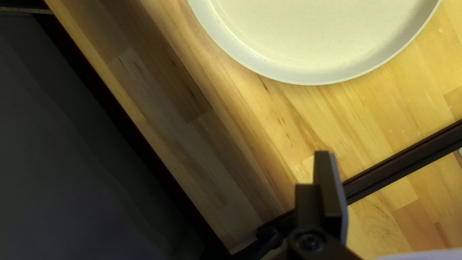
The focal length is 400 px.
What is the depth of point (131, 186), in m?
0.50
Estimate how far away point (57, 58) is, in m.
0.51
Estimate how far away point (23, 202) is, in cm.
38.0
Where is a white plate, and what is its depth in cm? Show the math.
Location: (311, 19)
Opposite edges: (199, 21), (427, 21)
Span in the image = 427 - 199 = 228 px
Actual span: about 21.2 cm
Depth = focal length * actual span / span in the image = 400 * 21.2 / 228 = 37.2 cm
